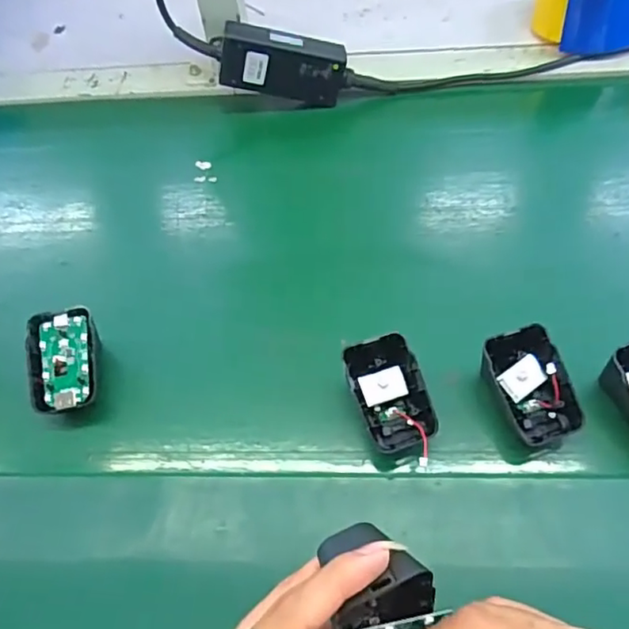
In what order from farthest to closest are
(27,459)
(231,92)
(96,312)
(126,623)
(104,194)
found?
(231,92), (104,194), (96,312), (27,459), (126,623)

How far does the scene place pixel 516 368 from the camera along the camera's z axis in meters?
0.362

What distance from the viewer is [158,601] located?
0.348m

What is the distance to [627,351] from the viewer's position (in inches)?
13.65

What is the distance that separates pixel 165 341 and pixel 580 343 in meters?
0.363

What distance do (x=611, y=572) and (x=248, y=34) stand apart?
1.635ft

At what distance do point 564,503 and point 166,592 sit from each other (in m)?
0.243

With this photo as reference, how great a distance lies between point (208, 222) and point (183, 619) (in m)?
0.345

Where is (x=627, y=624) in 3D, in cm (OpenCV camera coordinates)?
(15.9, 15.8, 29.0)

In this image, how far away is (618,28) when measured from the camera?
56.5cm

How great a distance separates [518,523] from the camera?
322mm

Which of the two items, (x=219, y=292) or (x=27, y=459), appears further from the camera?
(x=219, y=292)

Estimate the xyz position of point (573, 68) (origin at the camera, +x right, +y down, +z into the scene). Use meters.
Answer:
(0.258, -0.245, 0.568)

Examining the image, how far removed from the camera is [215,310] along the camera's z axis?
549 millimetres

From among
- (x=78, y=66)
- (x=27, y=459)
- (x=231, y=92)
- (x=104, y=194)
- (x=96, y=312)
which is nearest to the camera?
(x=27, y=459)

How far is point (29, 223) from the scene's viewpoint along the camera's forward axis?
50.3cm

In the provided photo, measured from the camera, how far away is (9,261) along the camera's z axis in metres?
0.479

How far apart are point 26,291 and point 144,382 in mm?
120

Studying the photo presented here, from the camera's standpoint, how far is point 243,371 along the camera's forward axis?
0.551m

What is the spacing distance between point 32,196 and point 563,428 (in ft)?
1.586

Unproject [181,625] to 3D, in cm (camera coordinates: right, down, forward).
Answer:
(-8.0, 18.7, 34.4)

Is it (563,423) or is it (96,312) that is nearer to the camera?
(563,423)

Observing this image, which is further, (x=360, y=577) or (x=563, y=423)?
(x=563, y=423)
